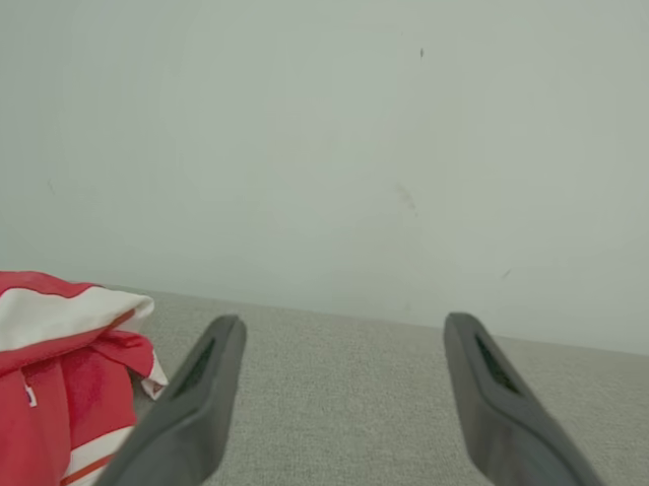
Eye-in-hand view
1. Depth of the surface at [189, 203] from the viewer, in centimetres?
59.7cm.
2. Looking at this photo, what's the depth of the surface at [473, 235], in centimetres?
63.0cm.
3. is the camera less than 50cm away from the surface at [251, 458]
Yep.
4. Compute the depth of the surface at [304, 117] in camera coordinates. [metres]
0.566m.
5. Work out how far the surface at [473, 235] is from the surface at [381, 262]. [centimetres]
12.1cm.
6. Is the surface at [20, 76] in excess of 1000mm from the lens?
Nope.
